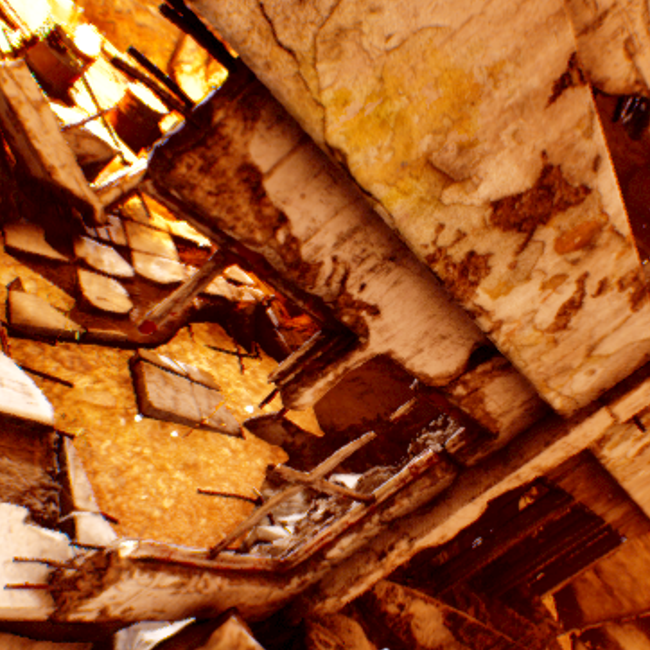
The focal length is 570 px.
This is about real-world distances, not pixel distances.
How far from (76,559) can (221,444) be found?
2.49 meters

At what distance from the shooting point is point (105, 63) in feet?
36.6

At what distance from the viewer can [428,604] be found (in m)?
4.41

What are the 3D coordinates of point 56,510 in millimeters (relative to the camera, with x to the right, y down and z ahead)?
(-1413, 1014, 3252)

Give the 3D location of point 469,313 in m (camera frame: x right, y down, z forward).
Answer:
(0.56, -0.04, 2.14)

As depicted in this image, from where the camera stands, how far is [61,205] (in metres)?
6.49

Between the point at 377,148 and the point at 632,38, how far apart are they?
0.87 metres

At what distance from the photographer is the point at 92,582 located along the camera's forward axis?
9.10ft

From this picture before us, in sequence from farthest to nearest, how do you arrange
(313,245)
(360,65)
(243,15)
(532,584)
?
1. (532,584)
2. (313,245)
3. (360,65)
4. (243,15)

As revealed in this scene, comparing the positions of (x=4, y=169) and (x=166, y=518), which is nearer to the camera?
(x=166, y=518)

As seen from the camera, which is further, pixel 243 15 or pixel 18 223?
pixel 18 223

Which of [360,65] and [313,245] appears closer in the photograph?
[360,65]

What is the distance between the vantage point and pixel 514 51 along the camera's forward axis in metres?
1.46

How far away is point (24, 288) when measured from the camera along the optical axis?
5.26m

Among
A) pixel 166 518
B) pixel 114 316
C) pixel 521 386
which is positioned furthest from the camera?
pixel 114 316

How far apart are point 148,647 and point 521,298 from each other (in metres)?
2.76

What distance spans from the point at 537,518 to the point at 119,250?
195 inches

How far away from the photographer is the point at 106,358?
518cm

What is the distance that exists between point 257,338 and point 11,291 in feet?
9.37

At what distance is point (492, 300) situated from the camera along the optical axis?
6.96 feet

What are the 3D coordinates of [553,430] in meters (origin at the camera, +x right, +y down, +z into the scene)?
(1.33, 0.61, 3.13)

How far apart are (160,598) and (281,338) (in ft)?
14.6

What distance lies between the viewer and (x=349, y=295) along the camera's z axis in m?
1.99
